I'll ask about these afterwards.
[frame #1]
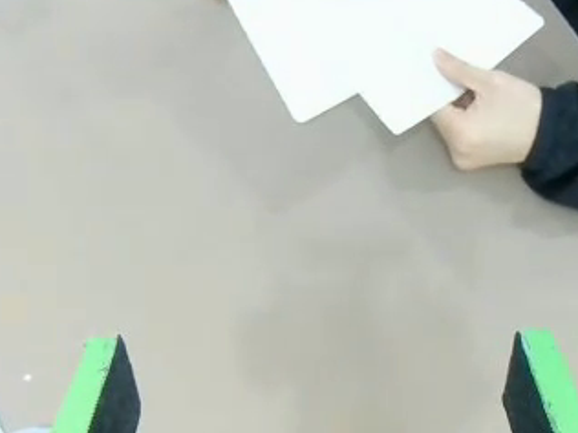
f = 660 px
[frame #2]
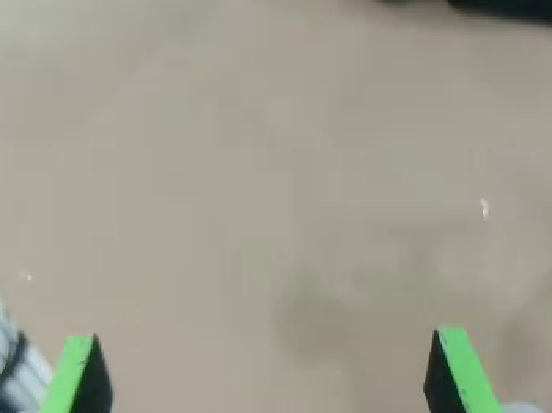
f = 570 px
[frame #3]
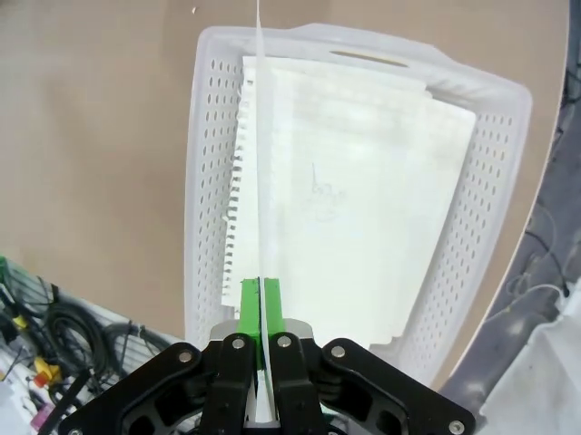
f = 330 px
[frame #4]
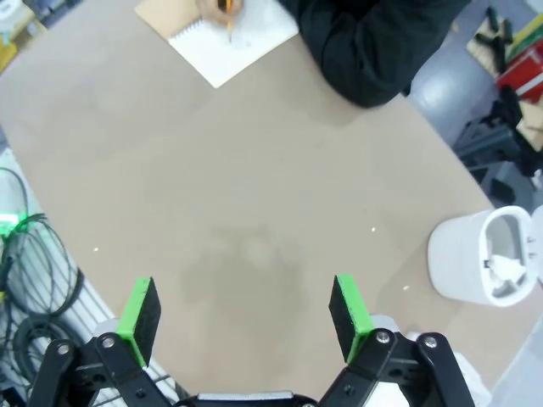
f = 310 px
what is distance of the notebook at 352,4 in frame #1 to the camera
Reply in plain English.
About 21.5 inches from the camera.
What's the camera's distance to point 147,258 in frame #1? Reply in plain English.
The camera is 20.8 inches from point 147,258 in frame #1.
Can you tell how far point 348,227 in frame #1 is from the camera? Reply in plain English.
Its depth is about 20.3 inches.
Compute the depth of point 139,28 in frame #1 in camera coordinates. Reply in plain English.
Roughly 22.3 inches.
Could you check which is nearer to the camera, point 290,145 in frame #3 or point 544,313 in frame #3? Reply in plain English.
Point 290,145 in frame #3 is closer.
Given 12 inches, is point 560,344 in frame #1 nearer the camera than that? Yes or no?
no
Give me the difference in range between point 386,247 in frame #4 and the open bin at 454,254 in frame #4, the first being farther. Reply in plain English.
It's 2.8 inches deeper.
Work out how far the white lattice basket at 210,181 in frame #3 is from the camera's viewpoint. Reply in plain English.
Around 9.4 inches.
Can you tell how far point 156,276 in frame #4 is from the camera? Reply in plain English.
Depth: 16.6 inches.
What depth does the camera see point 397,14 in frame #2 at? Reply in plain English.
That's 18.4 inches.
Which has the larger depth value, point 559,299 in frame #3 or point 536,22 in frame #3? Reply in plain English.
Farther: point 559,299 in frame #3
